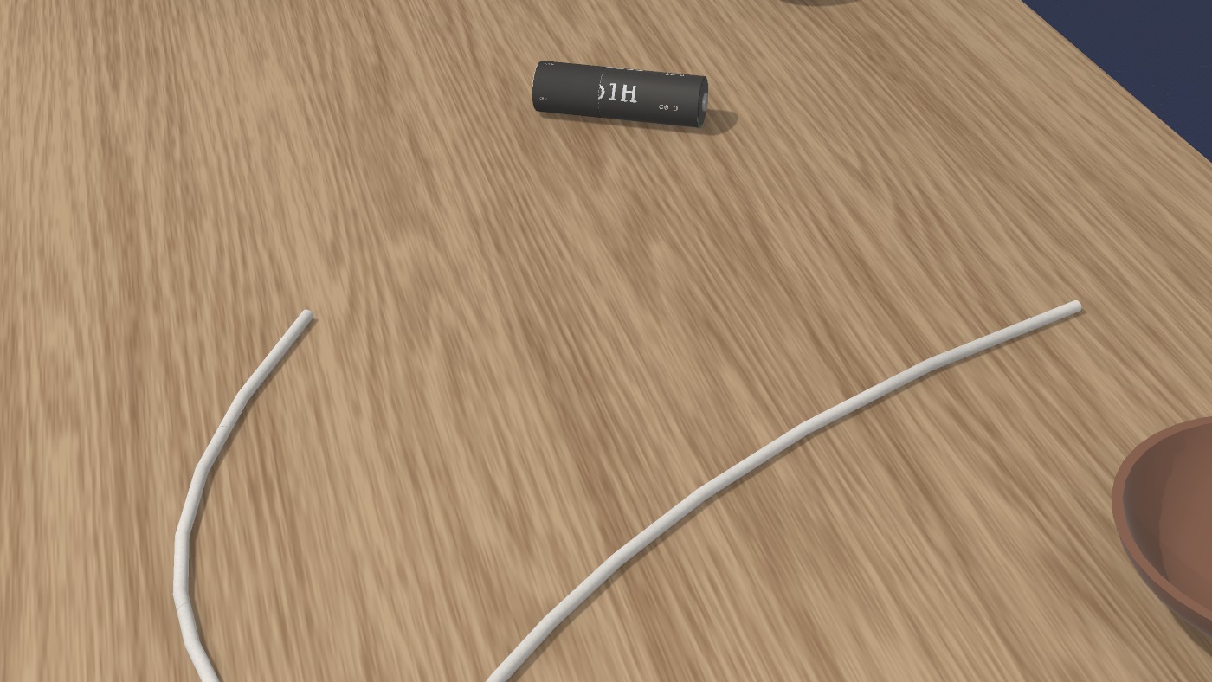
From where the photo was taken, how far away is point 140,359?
21.83 inches

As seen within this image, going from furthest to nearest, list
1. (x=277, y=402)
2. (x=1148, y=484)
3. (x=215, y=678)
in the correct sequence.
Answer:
(x=277, y=402) → (x=1148, y=484) → (x=215, y=678)

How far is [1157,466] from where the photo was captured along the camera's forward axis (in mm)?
470

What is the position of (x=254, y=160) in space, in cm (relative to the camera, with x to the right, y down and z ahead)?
(-14.2, -7.3, 66.2)

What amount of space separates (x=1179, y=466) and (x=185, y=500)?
0.955 feet

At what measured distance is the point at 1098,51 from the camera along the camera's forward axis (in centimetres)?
274.2

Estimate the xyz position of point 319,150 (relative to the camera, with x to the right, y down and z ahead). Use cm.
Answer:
(-11.6, -7.7, 66.8)

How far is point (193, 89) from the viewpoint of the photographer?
71.4 centimetres

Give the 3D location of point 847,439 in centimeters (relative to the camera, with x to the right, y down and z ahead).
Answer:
(7.5, 3.1, 51.1)

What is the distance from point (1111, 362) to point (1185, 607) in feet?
0.452

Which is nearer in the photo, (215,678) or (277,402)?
(215,678)

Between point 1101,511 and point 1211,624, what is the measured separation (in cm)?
7.2

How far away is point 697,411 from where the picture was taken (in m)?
0.524

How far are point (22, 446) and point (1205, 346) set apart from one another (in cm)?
38.5

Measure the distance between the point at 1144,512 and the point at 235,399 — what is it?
28.0 cm

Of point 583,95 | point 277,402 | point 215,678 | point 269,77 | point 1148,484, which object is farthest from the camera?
point 269,77

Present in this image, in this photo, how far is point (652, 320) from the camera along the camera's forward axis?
565 mm

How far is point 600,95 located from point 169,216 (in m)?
0.177

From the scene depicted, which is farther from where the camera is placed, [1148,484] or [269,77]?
[269,77]

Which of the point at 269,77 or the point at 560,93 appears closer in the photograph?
the point at 560,93

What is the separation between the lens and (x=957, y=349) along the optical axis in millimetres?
541

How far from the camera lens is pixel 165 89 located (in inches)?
28.13

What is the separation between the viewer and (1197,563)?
0.457 meters
